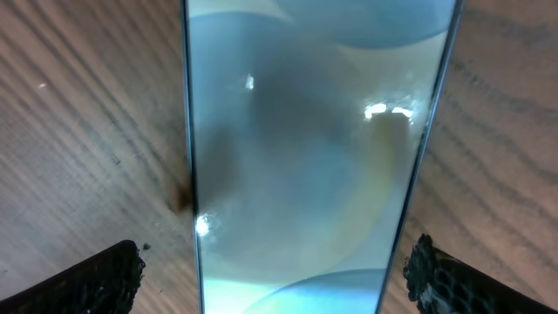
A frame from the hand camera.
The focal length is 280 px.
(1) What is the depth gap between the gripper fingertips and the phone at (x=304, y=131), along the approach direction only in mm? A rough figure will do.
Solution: 13 mm
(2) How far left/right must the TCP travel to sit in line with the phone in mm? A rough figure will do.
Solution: Right: 9 mm
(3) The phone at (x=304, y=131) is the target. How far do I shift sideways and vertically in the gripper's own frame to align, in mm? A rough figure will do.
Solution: Right: 9 mm, then up: 40 mm
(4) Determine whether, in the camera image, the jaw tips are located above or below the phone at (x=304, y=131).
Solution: Below
